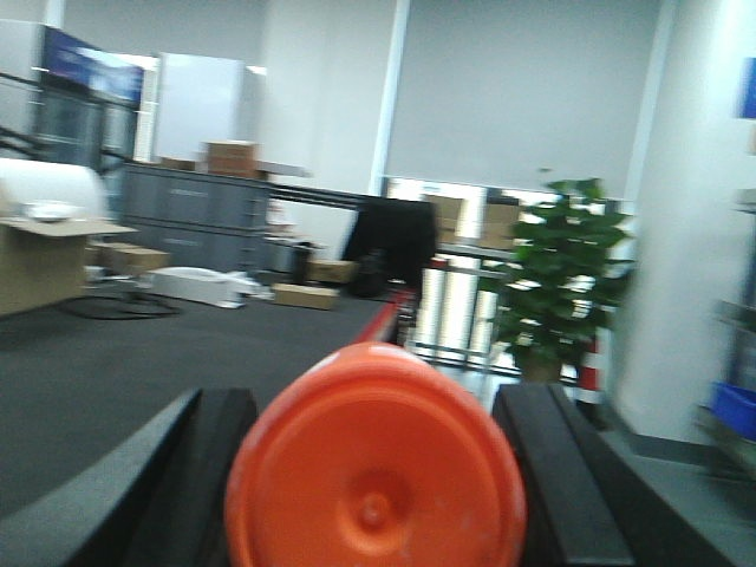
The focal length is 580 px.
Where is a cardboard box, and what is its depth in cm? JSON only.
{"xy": [300, 295], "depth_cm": 146.8}
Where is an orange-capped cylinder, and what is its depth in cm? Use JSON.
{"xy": [376, 463], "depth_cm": 9.1}
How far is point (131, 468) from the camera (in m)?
0.085
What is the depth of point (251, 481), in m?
0.090
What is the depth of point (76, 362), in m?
1.024
